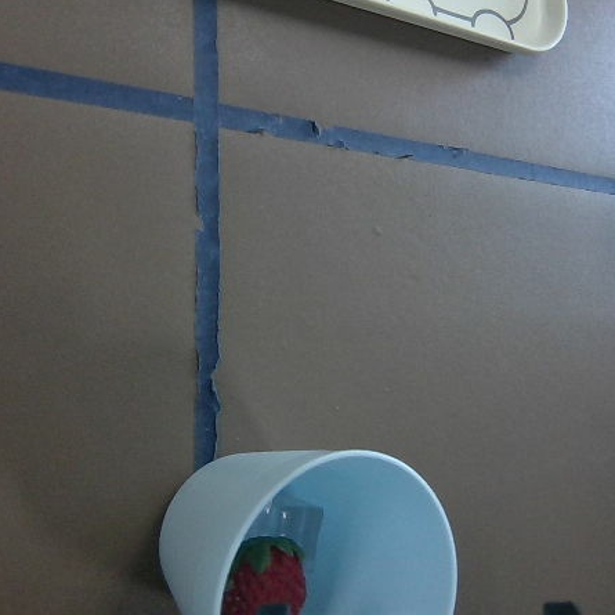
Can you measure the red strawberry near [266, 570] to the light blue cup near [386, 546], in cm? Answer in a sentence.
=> The estimated distance from the light blue cup near [386, 546] to the red strawberry near [266, 570] is 4cm.
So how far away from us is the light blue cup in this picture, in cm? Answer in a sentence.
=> In this image, the depth of the light blue cup is roughly 21cm.
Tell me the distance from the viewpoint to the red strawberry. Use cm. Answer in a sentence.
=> Measured from the camera, the red strawberry is 22cm away.
